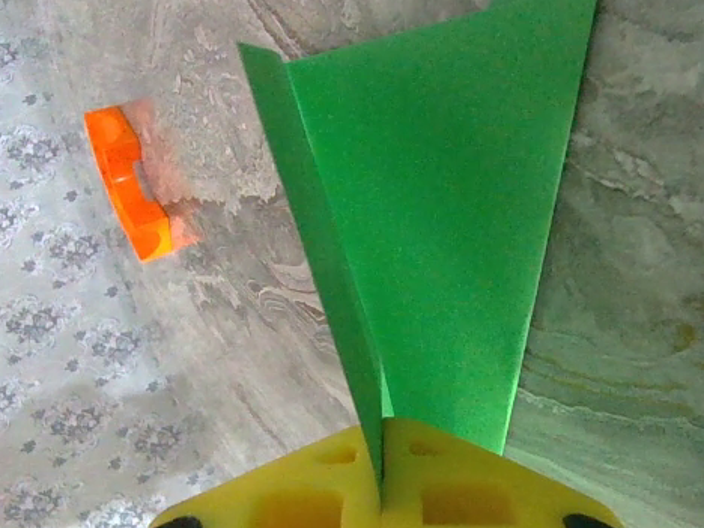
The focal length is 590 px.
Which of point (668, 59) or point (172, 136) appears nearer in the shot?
point (668, 59)

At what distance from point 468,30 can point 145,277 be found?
44.9cm

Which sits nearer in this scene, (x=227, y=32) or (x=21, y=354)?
(x=227, y=32)

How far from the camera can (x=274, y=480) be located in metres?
0.075

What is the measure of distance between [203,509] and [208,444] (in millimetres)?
530

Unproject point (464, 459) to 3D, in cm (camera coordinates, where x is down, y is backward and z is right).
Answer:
(2.6, -7.8, 1.5)

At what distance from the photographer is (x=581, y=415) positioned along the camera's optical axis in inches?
4.19

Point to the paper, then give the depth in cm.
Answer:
(450,214), 10.1 cm

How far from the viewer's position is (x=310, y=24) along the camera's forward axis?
131mm

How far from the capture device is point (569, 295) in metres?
0.097

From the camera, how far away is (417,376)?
0.121 metres

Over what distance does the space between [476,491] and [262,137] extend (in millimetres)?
132

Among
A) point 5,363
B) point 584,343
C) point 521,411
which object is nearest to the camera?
point 584,343

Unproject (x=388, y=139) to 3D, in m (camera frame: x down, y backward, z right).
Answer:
(-0.022, -0.101, 0.006)

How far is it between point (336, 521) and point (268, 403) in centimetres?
23.5

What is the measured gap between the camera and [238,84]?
17.8 cm

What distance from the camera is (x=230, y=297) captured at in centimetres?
28.1

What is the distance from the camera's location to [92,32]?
0.318m
